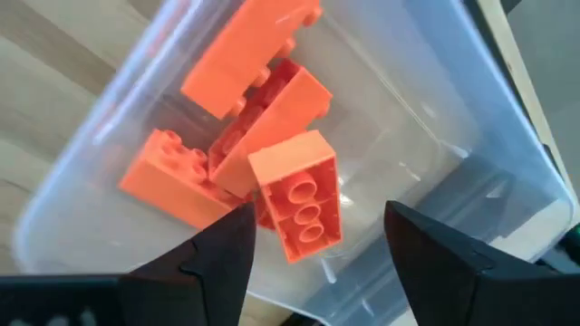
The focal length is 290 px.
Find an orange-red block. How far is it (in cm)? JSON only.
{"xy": [166, 180], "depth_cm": 12.8}
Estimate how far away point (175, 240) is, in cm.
18.6
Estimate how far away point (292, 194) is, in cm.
12.3
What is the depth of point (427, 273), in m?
0.08
